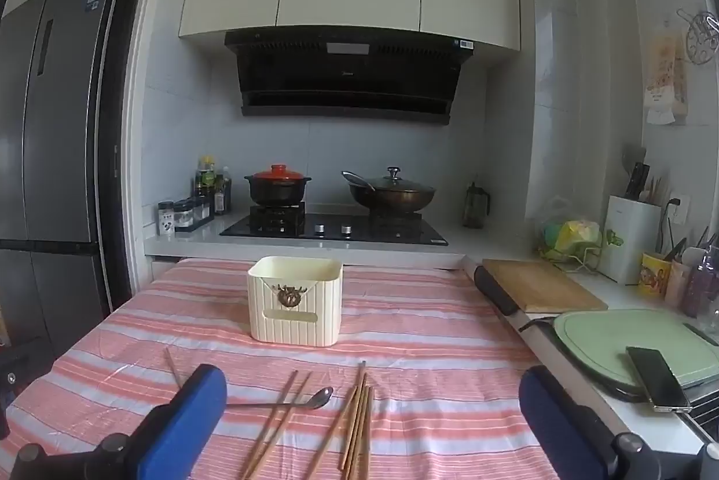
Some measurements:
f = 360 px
[request] In the camera image, the red lid is absent from which side of the phone: right or left?
[reply] Right
[request] If the wrist camera rolled 180 degrees about its lens axis, on which side of the phone would the red lid appear, right or left?
[reply] Right
